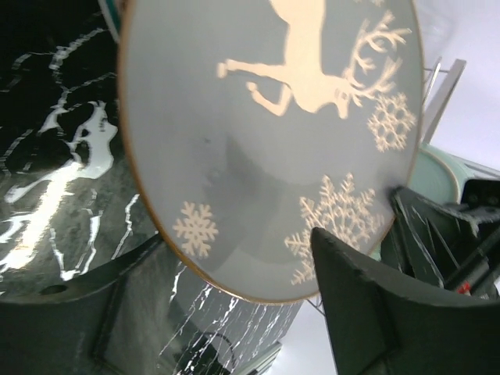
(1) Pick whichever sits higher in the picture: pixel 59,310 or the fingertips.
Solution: The fingertips.
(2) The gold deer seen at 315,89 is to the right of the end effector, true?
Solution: Yes.
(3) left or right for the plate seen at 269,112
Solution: Right.
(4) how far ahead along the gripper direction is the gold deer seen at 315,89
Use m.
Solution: ~0.068 metres.
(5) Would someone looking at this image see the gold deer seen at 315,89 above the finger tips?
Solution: Yes.
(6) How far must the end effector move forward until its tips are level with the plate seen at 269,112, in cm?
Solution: ~4.6 centimetres.
